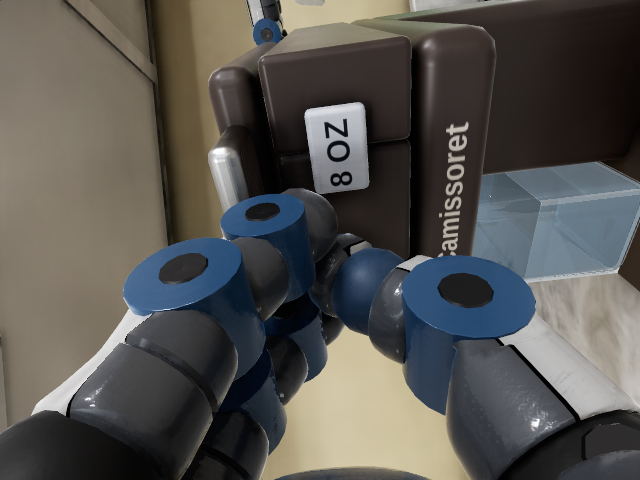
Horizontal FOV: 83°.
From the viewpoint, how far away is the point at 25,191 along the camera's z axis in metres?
0.299

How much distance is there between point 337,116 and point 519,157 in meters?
0.221

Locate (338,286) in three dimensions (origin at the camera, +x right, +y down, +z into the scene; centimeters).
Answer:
(0.5, 1.2, 9.3)

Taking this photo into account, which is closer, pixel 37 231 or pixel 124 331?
pixel 124 331

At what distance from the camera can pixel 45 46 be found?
34.0cm

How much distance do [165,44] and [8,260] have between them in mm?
432

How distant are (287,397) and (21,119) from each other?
352 mm

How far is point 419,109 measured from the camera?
0.412 feet

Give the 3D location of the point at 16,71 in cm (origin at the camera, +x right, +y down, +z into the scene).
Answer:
(-25.7, -14.3, 30.4)

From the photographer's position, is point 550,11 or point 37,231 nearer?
point 550,11

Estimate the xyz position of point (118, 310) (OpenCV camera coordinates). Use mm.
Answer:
(-226, 79, 402)

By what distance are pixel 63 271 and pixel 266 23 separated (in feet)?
0.926

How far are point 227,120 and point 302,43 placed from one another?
0.157 feet

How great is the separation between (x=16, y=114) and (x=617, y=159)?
0.495m

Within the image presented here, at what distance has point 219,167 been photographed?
0.347 ft

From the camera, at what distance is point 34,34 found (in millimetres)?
328

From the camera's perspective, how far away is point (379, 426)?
0.522m

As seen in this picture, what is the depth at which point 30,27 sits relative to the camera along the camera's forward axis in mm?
325

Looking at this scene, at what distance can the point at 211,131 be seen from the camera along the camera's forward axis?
55.4cm

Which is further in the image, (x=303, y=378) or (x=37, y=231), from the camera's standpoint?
(x=37, y=231)

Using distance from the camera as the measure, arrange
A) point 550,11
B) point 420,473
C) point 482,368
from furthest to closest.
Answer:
point 420,473 > point 550,11 > point 482,368

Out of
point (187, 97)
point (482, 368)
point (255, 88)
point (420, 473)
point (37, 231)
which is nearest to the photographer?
point (482, 368)

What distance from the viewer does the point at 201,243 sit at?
0.078m
